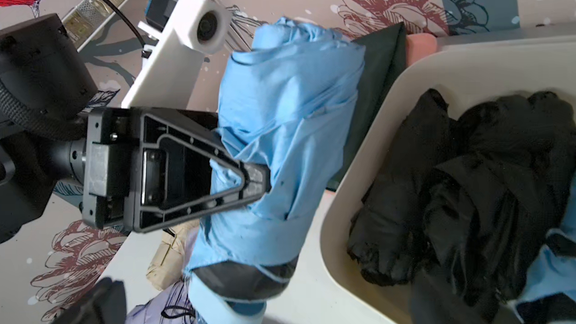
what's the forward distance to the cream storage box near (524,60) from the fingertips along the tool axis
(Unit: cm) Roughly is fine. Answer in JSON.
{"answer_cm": 22}

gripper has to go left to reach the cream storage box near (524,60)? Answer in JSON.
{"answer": false}

